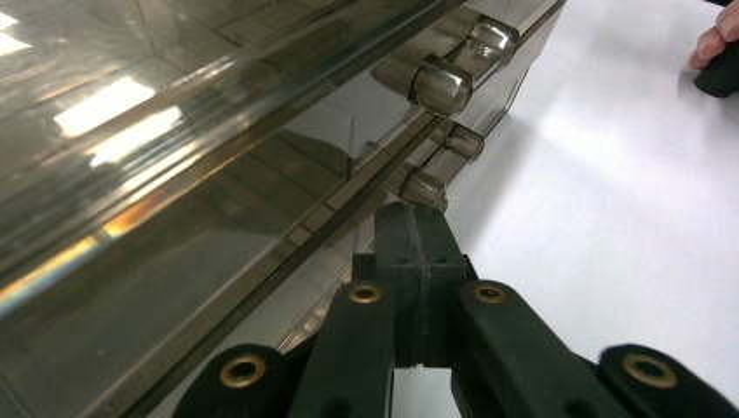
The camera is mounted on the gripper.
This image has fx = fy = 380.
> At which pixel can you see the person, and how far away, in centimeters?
(717, 40), 23.2 centimetres
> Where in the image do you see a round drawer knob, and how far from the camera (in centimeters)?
(420, 185), 11.0 centimetres
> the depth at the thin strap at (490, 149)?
The camera can't see the thin strap from here.
